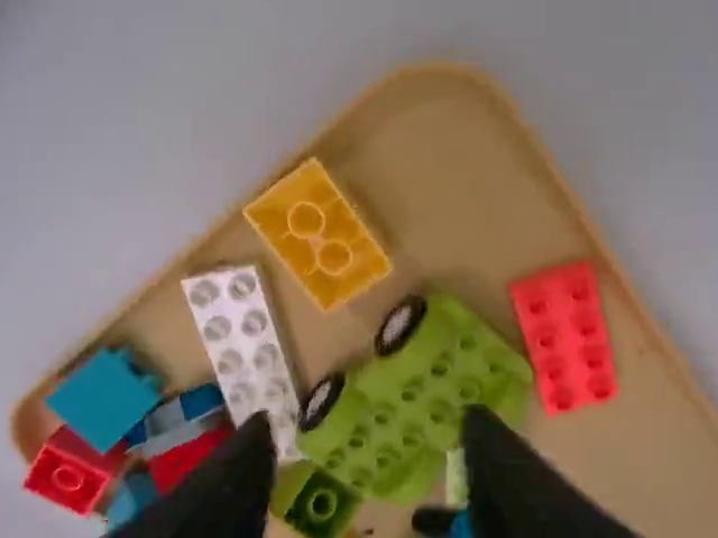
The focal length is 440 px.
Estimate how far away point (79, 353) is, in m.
0.20
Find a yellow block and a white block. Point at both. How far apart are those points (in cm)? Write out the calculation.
Yellow block: at (319, 235), depth: about 16.1 cm
White block: at (242, 349), depth: about 19.1 cm
Gap in the image plane: about 6.0 cm
Depth gap = 19.1 - 16.1 = 3.0 cm
Total distance = sqrt(gap in the image plane^2 + depth gap^2) = sqrt(6.0^2 + 3.0^2) = 6.7 cm
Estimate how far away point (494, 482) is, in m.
0.07
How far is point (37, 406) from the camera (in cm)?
20.8
